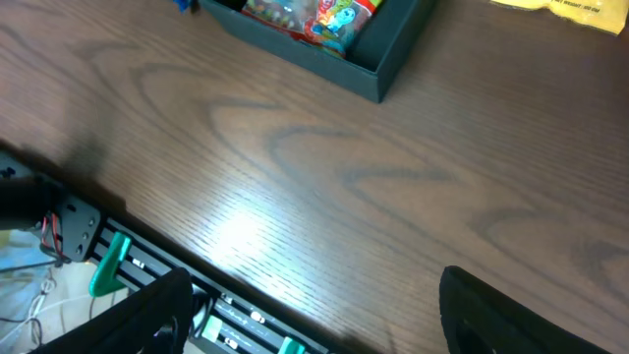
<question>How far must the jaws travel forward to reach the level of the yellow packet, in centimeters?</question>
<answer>Estimated 24.5 cm.</answer>
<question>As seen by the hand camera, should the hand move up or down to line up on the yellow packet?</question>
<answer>Up, in its own frame.</answer>
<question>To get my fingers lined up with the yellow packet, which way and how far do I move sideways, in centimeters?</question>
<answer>Should be 25.9 cm right.</answer>
